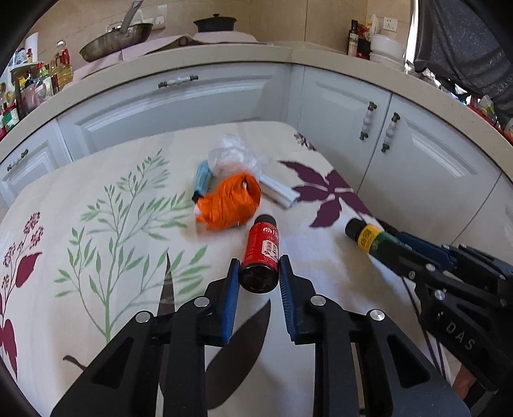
(1) In Hebrew reading order, which of the black cap located at (355, 225) or the red bottle located at (259, 271) would be read first?
A. the red bottle B. the black cap
Solution: B
(2) Starting above the black cap located at (355, 225), does the gripper need to move right in the image to reach the red bottle located at (259, 271)?
A. yes B. no
Solution: B
